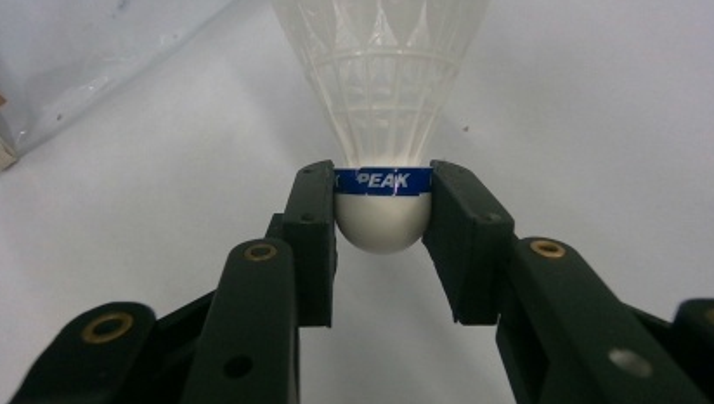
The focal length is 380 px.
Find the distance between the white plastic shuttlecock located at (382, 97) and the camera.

Maybe 10.0 cm.

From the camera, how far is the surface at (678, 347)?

6.2 cm from the camera.

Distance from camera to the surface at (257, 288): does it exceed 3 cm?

Yes

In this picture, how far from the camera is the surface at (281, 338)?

Close to 5.4 cm.

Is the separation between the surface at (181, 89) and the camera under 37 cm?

Yes

